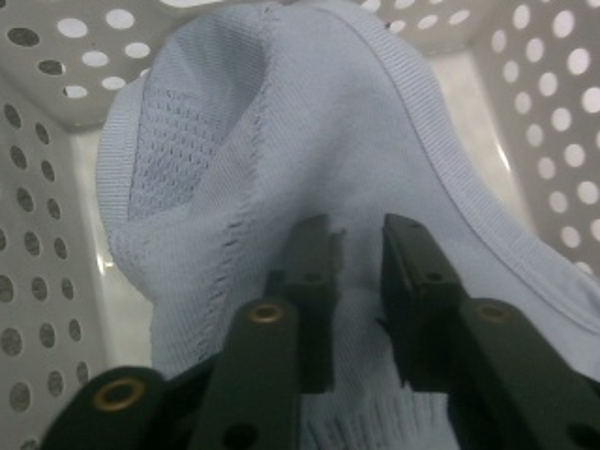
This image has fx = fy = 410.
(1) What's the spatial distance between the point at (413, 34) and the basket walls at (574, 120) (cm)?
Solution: Straight line: 7.6 cm.
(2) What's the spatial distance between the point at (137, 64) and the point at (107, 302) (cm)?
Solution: Straight line: 9.4 cm.
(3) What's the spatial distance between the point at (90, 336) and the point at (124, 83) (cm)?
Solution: Straight line: 9.7 cm.
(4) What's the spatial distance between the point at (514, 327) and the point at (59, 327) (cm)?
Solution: Straight line: 13.5 cm.
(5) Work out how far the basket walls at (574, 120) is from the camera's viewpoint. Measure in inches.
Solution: Maybe 5.7 in.
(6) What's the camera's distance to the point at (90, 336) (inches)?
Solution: Approximately 6.1 in.
